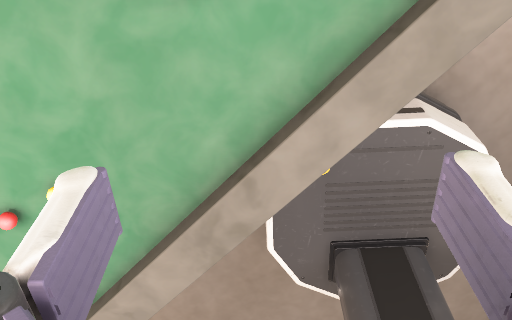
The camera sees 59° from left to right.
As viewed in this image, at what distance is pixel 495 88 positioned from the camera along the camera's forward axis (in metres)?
1.165

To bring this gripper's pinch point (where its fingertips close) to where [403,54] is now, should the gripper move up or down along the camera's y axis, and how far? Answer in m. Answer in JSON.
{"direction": "up", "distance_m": 0.088}

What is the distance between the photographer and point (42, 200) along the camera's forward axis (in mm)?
438

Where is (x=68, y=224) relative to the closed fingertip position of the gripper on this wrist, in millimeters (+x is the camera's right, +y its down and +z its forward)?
(-51, 6, -28)

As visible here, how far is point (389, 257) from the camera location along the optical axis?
1.061m

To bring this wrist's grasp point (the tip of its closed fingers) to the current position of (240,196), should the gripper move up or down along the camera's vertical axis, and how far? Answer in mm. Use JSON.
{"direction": "down", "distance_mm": 24}

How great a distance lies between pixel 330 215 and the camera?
41.57 inches

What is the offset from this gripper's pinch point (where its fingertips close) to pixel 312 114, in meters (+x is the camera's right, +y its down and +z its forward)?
(0.040, -0.046, 0.229)

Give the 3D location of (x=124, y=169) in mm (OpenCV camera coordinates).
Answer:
(-122, 9, 419)

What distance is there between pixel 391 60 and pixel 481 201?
0.250 m

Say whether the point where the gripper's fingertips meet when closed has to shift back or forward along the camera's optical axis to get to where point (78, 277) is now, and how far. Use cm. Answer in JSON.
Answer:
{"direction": "back", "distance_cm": 2.6}

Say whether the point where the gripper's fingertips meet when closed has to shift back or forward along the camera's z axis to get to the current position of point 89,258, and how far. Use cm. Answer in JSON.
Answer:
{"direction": "back", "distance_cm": 1.9}

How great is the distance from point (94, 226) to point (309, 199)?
3.051 feet

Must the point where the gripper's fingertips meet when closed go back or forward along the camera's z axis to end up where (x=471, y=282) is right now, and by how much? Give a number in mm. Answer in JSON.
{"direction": "back", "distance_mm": 21}

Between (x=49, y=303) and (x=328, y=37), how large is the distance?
30.5cm

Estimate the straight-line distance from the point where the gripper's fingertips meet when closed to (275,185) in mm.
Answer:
266

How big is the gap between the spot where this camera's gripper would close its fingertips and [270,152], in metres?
0.249

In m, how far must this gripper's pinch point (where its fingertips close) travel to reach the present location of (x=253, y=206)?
0.280

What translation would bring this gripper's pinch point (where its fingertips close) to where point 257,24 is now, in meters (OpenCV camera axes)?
(-0.005, -0.114, 0.212)

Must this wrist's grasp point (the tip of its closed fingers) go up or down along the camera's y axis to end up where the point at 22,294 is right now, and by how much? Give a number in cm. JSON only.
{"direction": "down", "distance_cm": 1.8}
